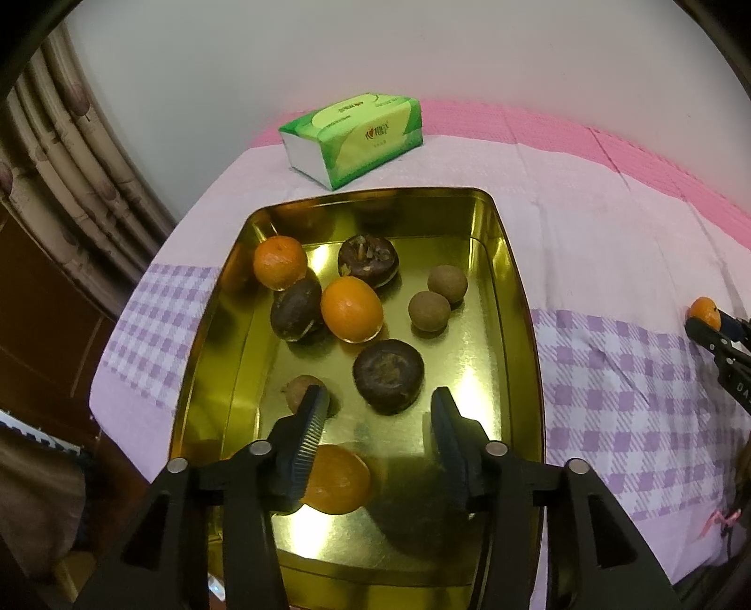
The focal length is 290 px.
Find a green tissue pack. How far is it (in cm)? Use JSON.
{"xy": [337, 142], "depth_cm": 23.4}
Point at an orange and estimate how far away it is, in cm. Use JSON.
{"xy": [350, 306], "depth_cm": 16.2}
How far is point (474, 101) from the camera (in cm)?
36.4
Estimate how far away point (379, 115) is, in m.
0.241
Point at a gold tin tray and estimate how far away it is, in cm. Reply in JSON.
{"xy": [405, 551], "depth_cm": 11.6}
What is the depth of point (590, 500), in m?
0.050
